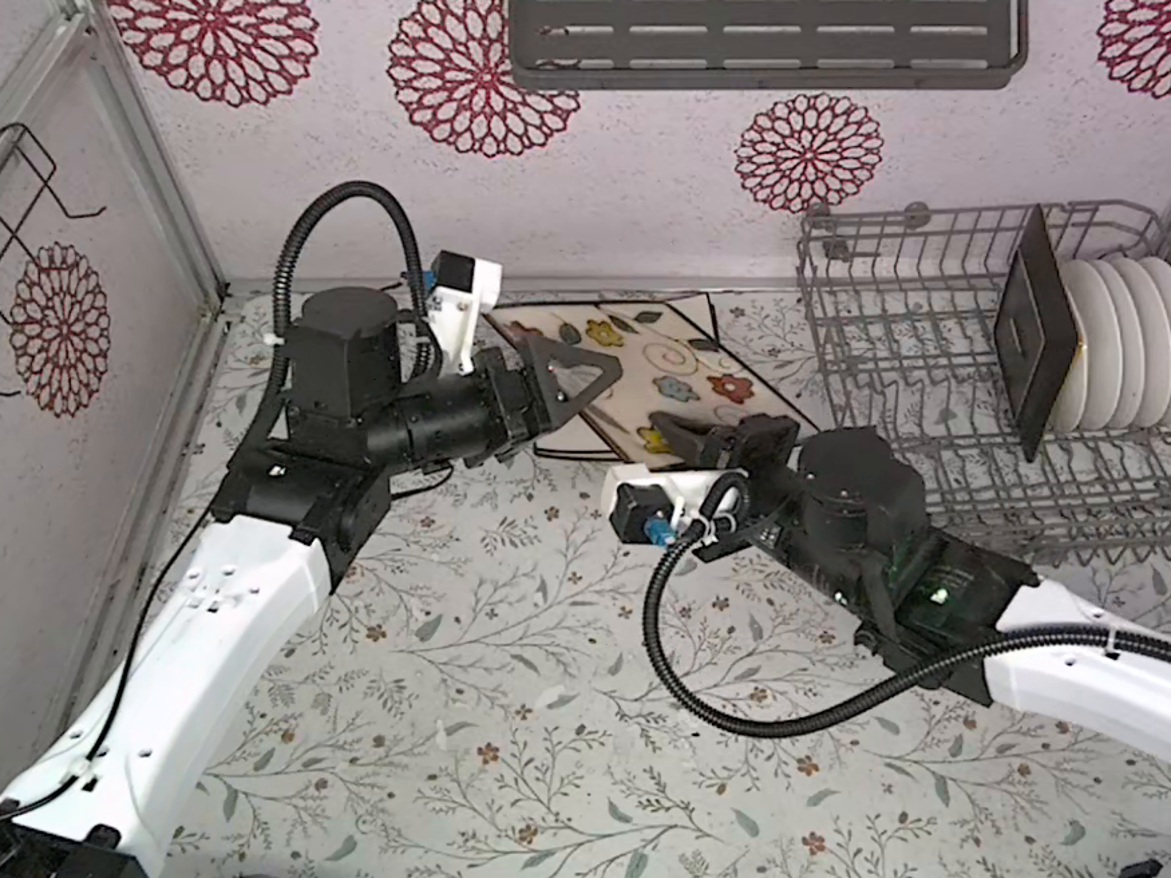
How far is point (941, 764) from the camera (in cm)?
86.8
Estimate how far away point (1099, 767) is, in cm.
86.8
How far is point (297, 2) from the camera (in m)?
0.991
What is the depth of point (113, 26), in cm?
99.8
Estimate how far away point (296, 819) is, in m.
0.835
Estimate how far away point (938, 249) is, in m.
1.245
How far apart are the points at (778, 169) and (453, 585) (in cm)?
59.7
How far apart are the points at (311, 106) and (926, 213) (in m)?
0.723
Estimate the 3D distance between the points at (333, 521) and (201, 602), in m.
0.082
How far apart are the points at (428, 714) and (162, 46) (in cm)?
72.4
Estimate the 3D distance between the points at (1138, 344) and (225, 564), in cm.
84.7
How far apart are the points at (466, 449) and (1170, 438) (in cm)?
80.9
